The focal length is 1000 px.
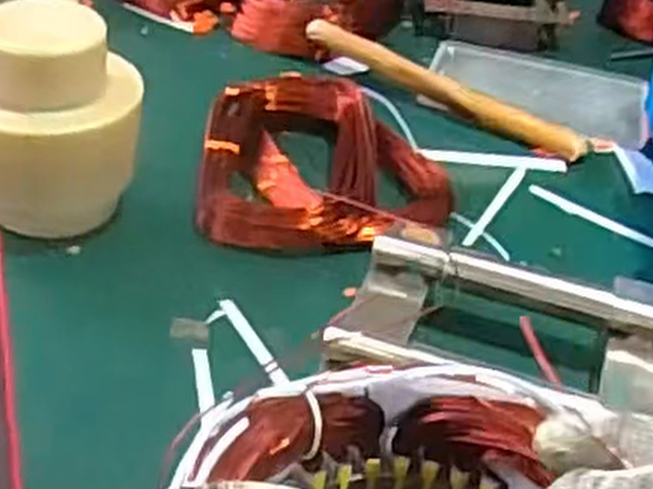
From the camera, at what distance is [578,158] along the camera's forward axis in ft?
2.416

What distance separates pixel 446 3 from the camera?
36.17 inches

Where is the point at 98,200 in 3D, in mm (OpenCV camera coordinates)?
(-139, -27, 609)

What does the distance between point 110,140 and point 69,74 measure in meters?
0.045

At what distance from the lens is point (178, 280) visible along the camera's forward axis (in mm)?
599

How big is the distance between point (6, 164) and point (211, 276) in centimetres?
13.6

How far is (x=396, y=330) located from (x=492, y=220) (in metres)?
0.158

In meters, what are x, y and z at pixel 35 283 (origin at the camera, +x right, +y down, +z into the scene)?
(-0.166, 0.022, 0.567)

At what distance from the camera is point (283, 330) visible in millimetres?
569

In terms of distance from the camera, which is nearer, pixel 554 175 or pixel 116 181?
pixel 116 181

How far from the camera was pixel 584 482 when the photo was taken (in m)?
0.250

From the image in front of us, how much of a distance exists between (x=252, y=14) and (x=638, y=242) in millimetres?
399

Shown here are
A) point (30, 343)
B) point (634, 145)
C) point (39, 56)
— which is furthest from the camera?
point (634, 145)

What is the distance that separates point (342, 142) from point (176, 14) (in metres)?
0.264

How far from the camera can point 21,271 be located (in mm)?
573

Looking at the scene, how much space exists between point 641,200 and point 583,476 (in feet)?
1.618

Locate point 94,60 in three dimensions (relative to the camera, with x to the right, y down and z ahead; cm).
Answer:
(-13.7, -10.8, 58.8)

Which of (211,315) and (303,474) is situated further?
(211,315)

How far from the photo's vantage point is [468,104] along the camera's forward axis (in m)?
0.777

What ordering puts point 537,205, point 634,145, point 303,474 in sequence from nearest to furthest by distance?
1. point 303,474
2. point 537,205
3. point 634,145

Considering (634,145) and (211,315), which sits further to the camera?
(634,145)

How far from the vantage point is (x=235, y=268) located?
2.036 feet

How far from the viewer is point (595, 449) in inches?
10.30
